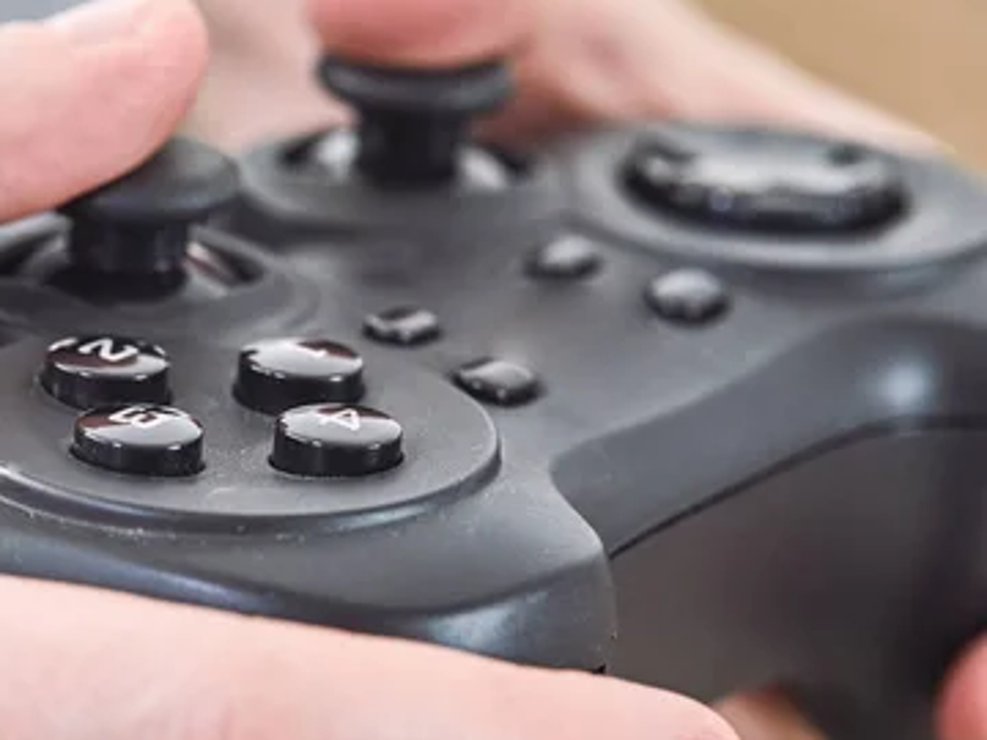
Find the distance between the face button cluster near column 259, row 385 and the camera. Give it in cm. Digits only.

28.5

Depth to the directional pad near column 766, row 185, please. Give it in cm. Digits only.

34.6

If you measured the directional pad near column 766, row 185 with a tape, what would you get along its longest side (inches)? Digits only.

1.1

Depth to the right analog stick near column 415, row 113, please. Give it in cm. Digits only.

35.4

